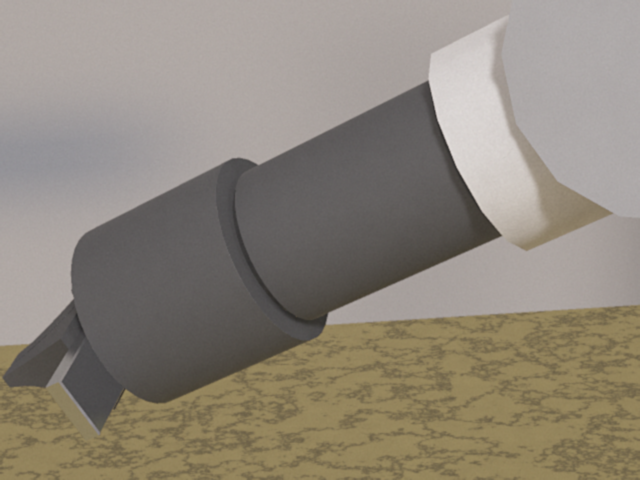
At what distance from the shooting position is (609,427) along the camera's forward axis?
11.606ft

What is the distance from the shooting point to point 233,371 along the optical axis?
1.531 ft

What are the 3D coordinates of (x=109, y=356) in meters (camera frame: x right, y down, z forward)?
(-0.065, 0.036, 0.457)

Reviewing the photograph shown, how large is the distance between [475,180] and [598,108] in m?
0.042

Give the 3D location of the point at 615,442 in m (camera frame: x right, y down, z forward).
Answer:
(0.680, 0.466, 3.430)

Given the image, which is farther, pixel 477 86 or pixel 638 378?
pixel 638 378

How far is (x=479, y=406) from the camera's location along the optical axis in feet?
12.254

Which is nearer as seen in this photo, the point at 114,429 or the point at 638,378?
the point at 114,429

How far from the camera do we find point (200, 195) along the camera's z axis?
1.469ft

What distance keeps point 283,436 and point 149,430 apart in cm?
33.9

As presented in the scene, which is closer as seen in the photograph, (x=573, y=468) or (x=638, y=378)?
(x=573, y=468)

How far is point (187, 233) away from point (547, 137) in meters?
0.116

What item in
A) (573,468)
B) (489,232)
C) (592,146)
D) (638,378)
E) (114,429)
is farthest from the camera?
(638,378)

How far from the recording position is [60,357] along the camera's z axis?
0.468m

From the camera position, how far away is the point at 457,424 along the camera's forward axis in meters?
3.600

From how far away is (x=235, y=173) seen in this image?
1.512ft

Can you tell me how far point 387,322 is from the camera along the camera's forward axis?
4.610 metres

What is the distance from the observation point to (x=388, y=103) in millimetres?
434

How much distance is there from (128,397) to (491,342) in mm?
1091

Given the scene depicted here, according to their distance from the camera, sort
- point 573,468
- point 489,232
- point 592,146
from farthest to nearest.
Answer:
1. point 573,468
2. point 489,232
3. point 592,146

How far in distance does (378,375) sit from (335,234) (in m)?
3.632

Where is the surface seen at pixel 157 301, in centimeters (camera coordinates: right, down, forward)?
(-4.9, 1.8, 44.7)

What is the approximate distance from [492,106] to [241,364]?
0.391 ft
